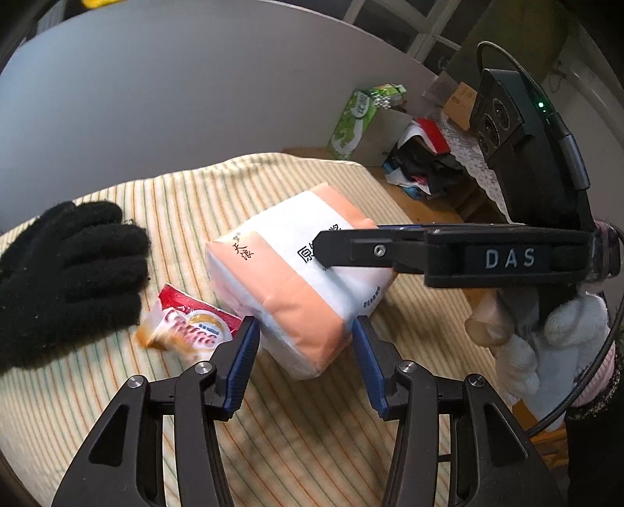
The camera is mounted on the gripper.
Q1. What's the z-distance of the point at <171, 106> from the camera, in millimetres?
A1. 378 millimetres.

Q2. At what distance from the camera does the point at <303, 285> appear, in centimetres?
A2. 11.6 centimetres.

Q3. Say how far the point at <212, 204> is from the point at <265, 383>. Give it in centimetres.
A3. 13.7 centimetres.

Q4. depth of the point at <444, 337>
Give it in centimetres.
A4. 18.8 centimetres.

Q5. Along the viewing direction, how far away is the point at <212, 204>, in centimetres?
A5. 17.9 centimetres.

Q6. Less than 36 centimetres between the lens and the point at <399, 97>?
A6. No.

